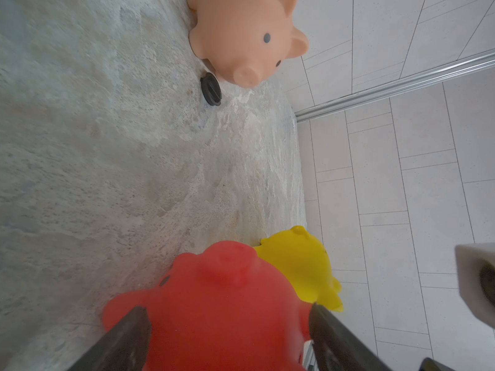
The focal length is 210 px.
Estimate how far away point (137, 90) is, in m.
0.155
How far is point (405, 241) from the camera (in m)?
0.637
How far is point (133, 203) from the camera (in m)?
0.141
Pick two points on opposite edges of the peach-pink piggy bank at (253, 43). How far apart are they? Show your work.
True size ≈ 12.6 cm
Opposite edges: (190, 43), (308, 43)
Apparent size = 308 − 190 = 118 px
